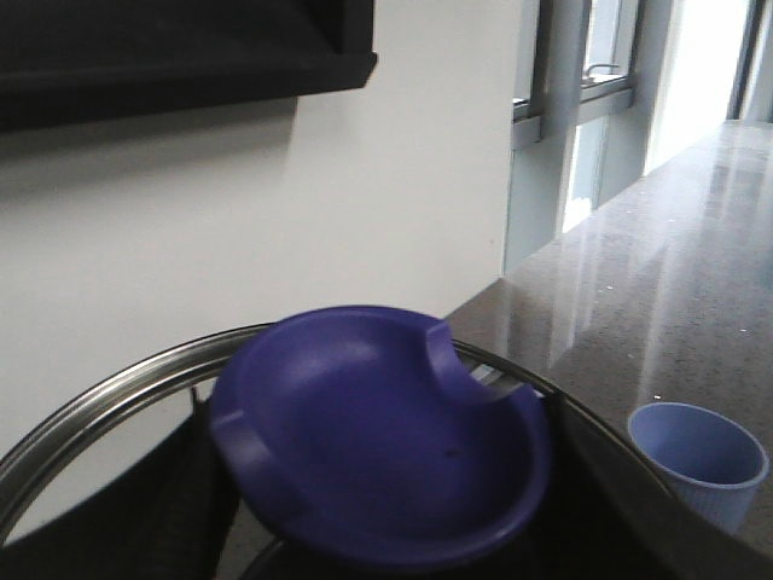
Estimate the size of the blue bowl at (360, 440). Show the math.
True span: about 5.4 cm
Opposite edges: (221, 373), (540, 497)
Apparent span = sqrt((540 - 221)^2 + (497 - 373)^2) = 342 px
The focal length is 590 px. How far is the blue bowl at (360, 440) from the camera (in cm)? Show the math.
Depth = focal length * true span / apparent span = 590 * 5.4 / 342 = 9.3 cm
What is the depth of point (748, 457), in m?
0.382
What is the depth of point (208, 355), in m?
0.202
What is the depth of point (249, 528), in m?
0.110
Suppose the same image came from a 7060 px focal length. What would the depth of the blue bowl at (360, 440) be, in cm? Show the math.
Depth = focal length * true span / apparent span = 7060 * 5.4 / 342 = 111.5 cm
